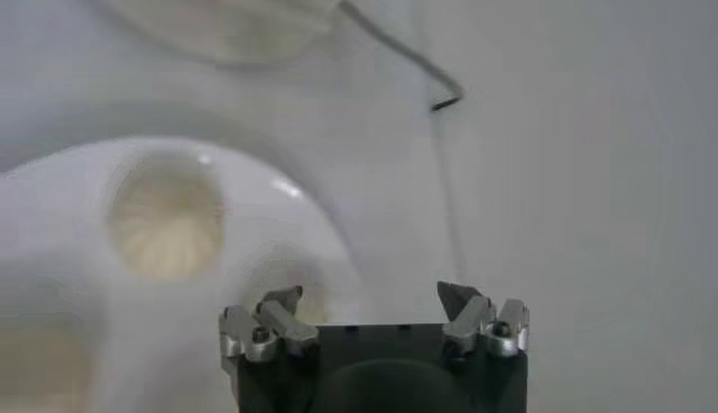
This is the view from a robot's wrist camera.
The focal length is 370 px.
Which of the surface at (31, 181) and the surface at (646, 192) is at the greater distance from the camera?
The surface at (646, 192).

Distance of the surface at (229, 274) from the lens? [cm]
31.2cm.

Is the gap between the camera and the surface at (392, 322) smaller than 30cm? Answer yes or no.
No.

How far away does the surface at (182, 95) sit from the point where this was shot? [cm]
32.8cm.

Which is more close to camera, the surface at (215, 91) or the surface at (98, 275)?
The surface at (98, 275).

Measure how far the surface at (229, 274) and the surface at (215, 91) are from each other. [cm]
17.3cm.

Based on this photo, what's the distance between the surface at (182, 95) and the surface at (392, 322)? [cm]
31.1cm.

